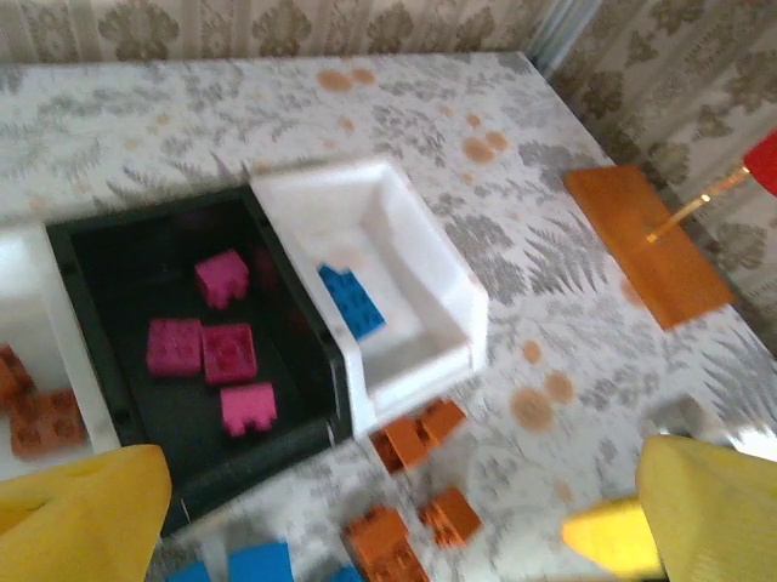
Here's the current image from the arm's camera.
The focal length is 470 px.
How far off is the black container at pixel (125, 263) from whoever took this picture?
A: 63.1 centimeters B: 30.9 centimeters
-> B
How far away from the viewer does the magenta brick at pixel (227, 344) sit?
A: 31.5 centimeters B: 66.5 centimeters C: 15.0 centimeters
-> A
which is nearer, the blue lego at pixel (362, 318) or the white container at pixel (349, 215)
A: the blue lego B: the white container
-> A
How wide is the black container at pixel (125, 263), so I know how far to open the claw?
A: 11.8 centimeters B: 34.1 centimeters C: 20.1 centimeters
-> A
